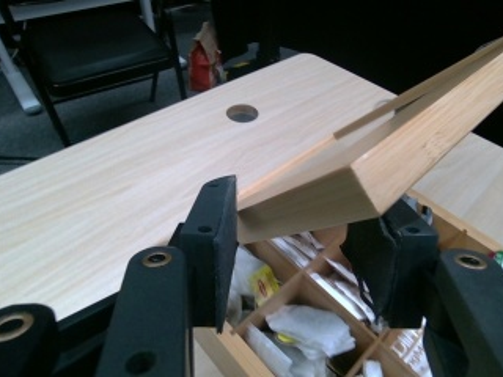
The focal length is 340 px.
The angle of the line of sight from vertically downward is 44°.
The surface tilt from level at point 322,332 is 33°.
